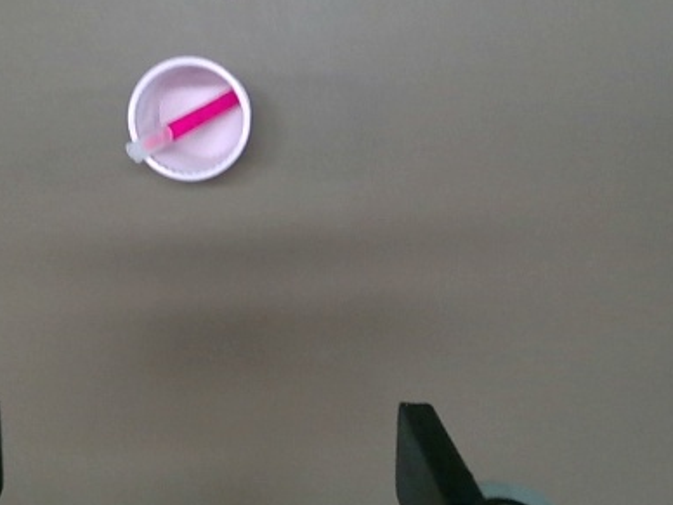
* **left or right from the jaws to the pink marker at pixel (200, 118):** Left.
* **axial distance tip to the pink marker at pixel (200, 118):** 0.39 m.
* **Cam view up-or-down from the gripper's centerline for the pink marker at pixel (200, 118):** Up.
